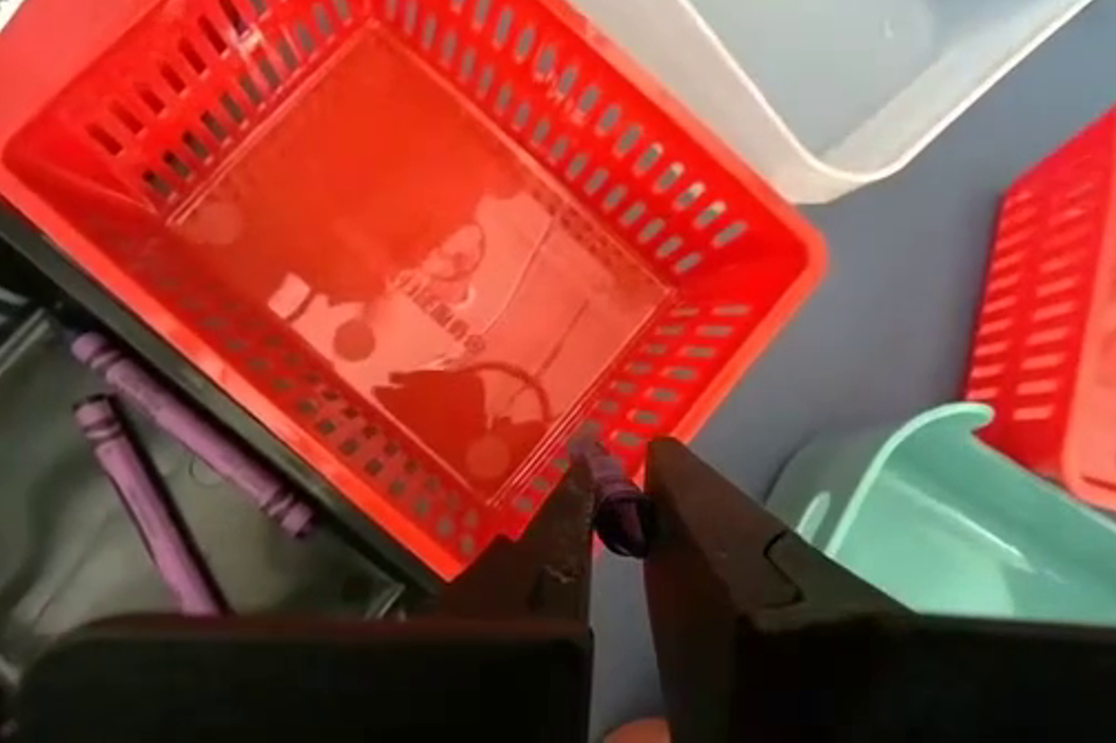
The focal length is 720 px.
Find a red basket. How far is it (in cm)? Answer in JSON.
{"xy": [360, 165], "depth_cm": 20.8}
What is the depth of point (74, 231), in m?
0.143
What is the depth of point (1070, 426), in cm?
17.3
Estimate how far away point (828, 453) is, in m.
0.197
